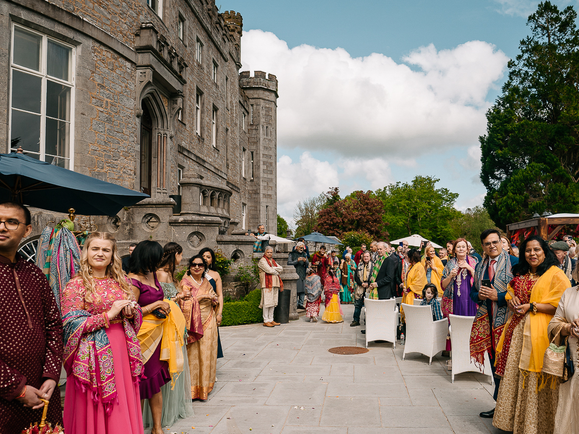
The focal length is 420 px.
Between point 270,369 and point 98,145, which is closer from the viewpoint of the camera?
point 270,369

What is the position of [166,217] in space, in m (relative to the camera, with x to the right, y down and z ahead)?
(-2.93, 0.04, 10.91)

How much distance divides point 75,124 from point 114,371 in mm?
8700

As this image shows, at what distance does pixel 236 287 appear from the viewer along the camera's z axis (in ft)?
39.0

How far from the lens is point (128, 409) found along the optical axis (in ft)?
11.1

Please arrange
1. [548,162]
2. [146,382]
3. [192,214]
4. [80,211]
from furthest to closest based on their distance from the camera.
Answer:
[548,162]
[192,214]
[80,211]
[146,382]

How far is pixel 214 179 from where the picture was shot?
66.6ft

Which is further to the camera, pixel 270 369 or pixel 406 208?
pixel 406 208

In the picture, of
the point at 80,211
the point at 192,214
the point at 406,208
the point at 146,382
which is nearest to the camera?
the point at 146,382

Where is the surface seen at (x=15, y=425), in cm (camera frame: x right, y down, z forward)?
(-157, 122, 261)

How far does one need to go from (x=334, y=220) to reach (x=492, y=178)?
1476 centimetres

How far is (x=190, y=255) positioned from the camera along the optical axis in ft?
35.7

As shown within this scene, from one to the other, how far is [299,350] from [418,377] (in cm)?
264

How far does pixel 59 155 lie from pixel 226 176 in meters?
11.9

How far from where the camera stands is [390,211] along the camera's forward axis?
5372 cm

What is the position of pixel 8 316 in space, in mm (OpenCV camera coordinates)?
(-1598, 583, 2643)

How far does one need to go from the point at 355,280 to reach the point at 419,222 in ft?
130

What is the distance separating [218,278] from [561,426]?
14.8 ft

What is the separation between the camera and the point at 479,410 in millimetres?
4730

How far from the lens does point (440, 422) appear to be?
440 cm

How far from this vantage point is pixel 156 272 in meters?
4.79

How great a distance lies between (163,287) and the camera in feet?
15.8

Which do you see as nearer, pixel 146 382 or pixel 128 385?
pixel 128 385
